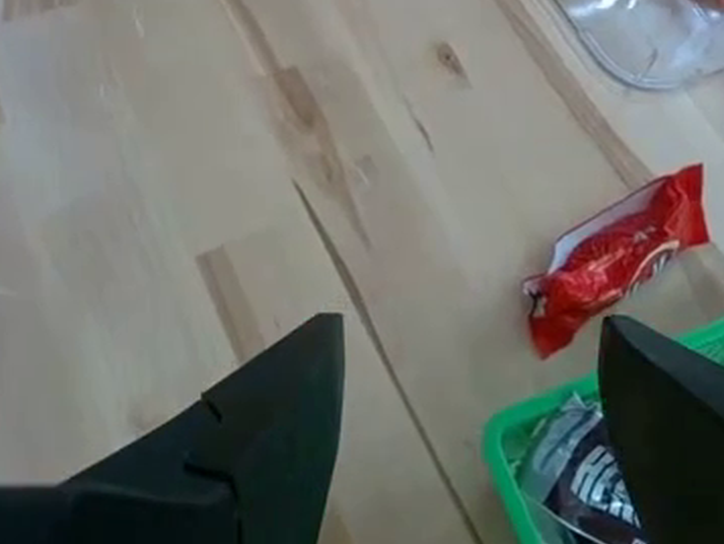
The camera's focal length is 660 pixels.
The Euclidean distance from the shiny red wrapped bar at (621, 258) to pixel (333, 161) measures 11.4 cm.
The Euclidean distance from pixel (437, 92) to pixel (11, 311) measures 17.6 cm.
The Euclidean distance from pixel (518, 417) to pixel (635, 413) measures 7.9 cm.
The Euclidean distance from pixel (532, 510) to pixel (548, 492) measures 0.6 cm.
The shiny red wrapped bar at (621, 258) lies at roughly 22.6 cm from the camera.
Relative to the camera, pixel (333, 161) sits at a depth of 25.8 cm.
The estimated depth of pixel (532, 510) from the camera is 16.3 cm.
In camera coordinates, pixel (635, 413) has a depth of 8.9 cm.
